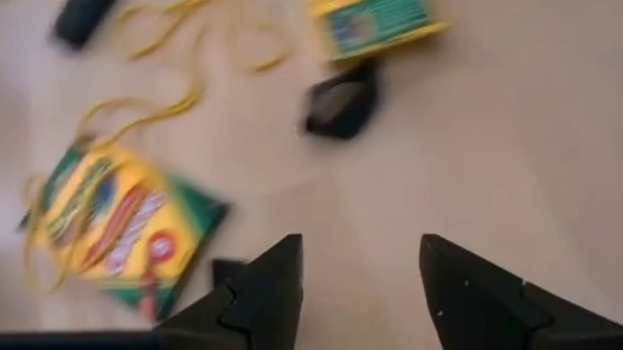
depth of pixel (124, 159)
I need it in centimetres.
23.3 centimetres

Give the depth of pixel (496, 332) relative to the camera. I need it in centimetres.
6.6 centimetres

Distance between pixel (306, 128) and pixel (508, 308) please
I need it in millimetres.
168 millimetres

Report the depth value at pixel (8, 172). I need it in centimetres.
26.1 centimetres

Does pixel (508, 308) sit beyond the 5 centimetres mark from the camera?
Yes

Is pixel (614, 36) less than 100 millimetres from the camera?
No

